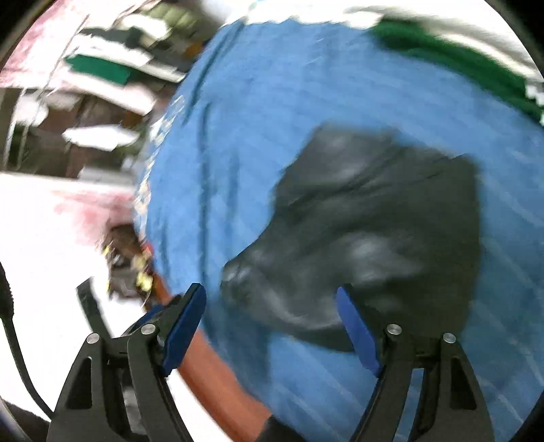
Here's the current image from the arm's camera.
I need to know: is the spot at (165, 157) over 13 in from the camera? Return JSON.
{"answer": true}
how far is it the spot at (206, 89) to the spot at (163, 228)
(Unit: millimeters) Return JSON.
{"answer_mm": 467}
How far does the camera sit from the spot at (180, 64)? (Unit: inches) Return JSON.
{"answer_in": 44.2}
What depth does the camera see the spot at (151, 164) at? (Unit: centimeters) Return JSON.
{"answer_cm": 71.5}
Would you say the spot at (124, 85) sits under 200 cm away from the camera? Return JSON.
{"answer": true}
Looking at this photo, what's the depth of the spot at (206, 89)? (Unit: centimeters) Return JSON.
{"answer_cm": 53.8}
